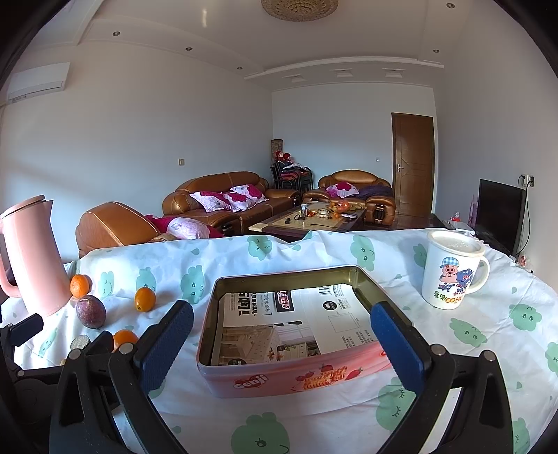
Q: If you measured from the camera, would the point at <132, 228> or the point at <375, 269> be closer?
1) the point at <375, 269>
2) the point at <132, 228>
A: 1
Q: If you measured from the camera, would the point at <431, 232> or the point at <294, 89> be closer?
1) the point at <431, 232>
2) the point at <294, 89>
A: 1
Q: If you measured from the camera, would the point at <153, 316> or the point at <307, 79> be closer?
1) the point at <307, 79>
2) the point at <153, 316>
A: 2
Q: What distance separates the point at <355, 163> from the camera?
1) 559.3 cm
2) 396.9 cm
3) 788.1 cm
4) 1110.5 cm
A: 2
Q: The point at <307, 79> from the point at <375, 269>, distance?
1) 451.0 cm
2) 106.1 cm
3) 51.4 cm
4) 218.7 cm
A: 1
